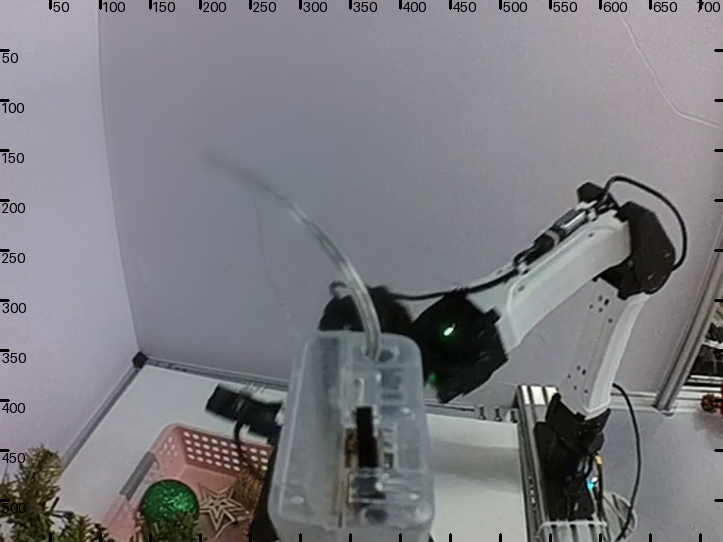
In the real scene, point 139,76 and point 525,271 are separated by 63 cm, point to point.
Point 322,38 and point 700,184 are 62 cm apart.
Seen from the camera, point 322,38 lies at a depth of 63 cm.
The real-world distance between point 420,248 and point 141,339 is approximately 58 cm.
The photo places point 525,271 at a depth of 44 cm.
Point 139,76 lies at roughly 68 cm from the camera.
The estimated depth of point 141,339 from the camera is 92 cm.
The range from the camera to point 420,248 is 76 cm.
